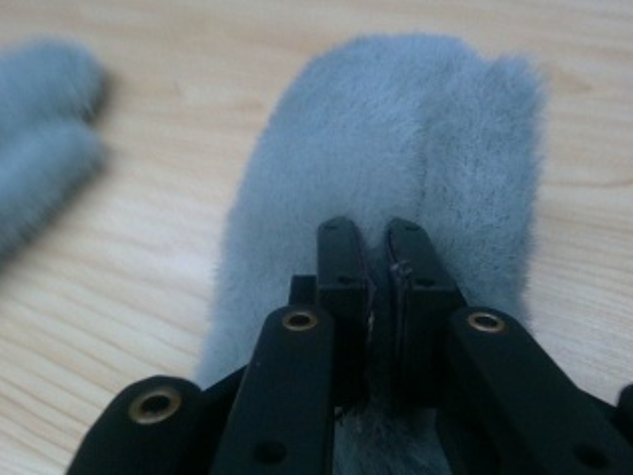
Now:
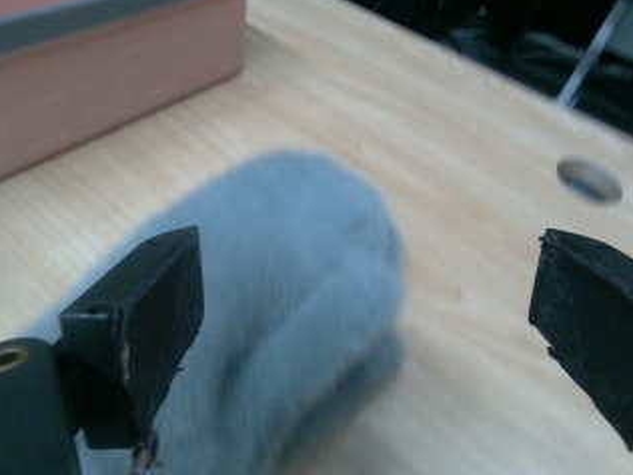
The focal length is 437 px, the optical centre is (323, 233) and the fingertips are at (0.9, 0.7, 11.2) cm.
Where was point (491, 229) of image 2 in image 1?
[214, 31]
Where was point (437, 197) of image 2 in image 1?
[157, 23]
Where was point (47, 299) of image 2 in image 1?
out of view
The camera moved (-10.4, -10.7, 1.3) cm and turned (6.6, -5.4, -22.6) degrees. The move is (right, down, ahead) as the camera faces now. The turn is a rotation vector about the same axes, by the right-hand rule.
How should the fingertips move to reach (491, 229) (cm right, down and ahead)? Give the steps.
In image 1: (214, 31)
Lens distortion: small
Without the rotation = (214, 31) rotated by (-6.6, 5.4, 22.6) degrees = (331, 73)
Parallax in x = 331 − 491 = -160 px
Pixels from centre = 331 − 323 = 8 px
Depth = (focal length × move right − pixels from centre × move ahead) / parallax = (437 × (-10.4) − 8 × 1.3) / (-160) = (-4544.8 − 10.4) / (-160) = -4555.2 / (-160) = 28.5 cm
Right of the camera = (x − centre x) × depth / focal length = (491 − 323) × 28.5 / 437 = 11.0 cm
Down from the camera = (y − centre y) × depth / focal length = (229 − 233) × 28.5 / 437 = -0.3 cm
From the fingertips = (right, down, depth) − fingertips = (11.0, -0.3, 28.5) − (0.9, 0.7, 11.2) = (10.1, -1.0, 17.3) cm
Between the fingers? no
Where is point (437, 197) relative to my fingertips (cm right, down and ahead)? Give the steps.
In image 1: (157, 23)
Lens distortion: small
Without the rotation = (157, 23) rotated by (-6.6, 5.4, 22.6) degrees = (285, 49)
Parallax in x = 285 − 437 = -152 px
Pixels from centre = 285 − 323 = -38 px
Depth = (focal length × move right − pixels from centre × move ahead) / parallax = (437 × (-10.4) − (-38) × 1.3) / (-152) = (-4544.8 − (-49.4)) / (-152) = -4495.4 / (-152) = 29.6 cm
Right of the camera = (x − centre x) × depth / focal length = (437 − 323) × 29.6 / 437 = 7.7 cm
Down from the camera = (y − centre y) × depth / focal length = (197 − 233) × 29.6 / 437 = -2.4 cm
From the fingertips = (right, down, depth) − fingertips = (7.7, -2.4, 29.6) − (0.9, 0.7, 11.2) = (6.8, -3.1, 18.4) cm
Between the fingers? no
